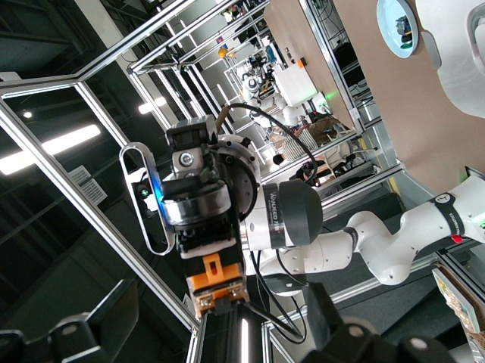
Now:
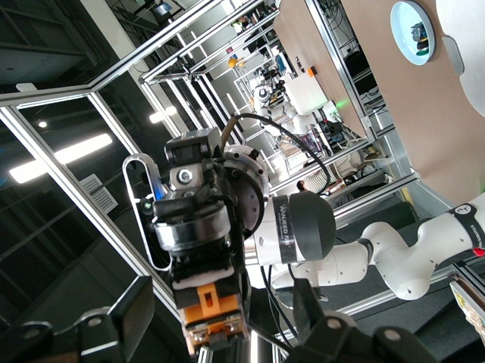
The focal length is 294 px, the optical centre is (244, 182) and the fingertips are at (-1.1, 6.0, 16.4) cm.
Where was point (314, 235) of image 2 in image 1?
[302, 221]
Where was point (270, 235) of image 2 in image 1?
[261, 221]
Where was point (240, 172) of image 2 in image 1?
[234, 158]
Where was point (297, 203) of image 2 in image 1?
[286, 191]
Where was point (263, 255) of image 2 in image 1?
[253, 240]
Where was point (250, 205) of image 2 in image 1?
[244, 189]
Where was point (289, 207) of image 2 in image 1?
[279, 194]
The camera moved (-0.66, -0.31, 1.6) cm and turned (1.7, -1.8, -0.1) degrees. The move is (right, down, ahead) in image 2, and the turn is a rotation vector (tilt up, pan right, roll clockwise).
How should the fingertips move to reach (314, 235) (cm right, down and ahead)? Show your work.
In image 1: (302, 221)
Lens distortion: small
With the camera's turn undone = (302, 221) rotated by (-1.7, 1.8, 0.1) degrees = (312, 230)
Parallax in y = 230 - 235 = -5 px, too small to triangulate
Depth: about 39.4 cm
Right of the camera = (x - centre x) * depth / focal length = (314 - 244) * 39.4 / 294 = 9.4 cm
Down from the camera = (y - centre y) * depth / focal length = (235 - 182) * 39.4 / 294 = 7.1 cm
From the fingertips = (right, down, depth) - fingertips = (9.4, 7.1, 39.4) - (-1.1, 6.0, 16.4) = (10.5, 1.1, 23.0) cm
Between the fingers? no
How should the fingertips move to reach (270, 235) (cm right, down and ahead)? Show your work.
In image 1: (261, 221)
Lens distortion: small
With the camera's turn undone = (261, 221) rotated by (-1.7, 1.8, 0.1) degrees = (270, 230)
Parallax in y = 230 - 235 = -5 px, too small to triangulate
Depth: about 40.4 cm
Right of the camera = (x - centre x) * depth / focal length = (270 - 244) * 40.4 / 294 = 3.6 cm
Down from the camera = (y - centre y) * depth / focal length = (235 - 182) * 40.4 / 294 = 7.3 cm
From the fingertips = (right, down, depth) - fingertips = (3.6, 7.3, 40.4) - (-1.1, 6.0, 16.4) = (4.7, 1.3, 24.0) cm
Between the fingers? no
